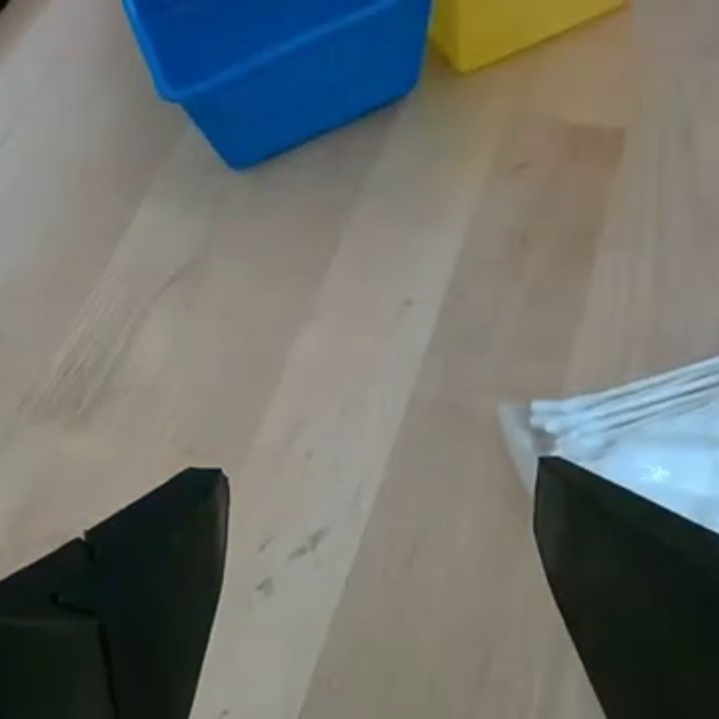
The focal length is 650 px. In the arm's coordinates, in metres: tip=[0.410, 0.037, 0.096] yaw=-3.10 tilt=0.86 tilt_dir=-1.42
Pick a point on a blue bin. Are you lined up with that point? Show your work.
Blue bin: at (276, 68)
Where the gripper would land if it went straight down: (399, 589)
Gap right in the image: about -0.032 m
Gap up in the image: about 0.174 m
Image right, in the arm's axes = (cos(yaw), sin(yaw)) = (cos(-3.10), sin(-3.10)) = (-0.999, -0.042)
Image up, in the arm's axes = (-sin(yaw), cos(yaw)) = (0.042, -0.999)
Move = gap right * image right + gap up * image up = -0.032 * (-0.999, -0.042) + 0.174 * (0.042, -0.999) = (0.039, -0.172) m
Goal = tip + move = (0.410, 0.037) + (0.039, -0.172) = (0.449, -0.135) m
Distance to move = sqrt(0.039^2 + (-0.172)^2) = 0.176 m
Lined up (within 0.02 m)? 0.176 >= 0.02, so no
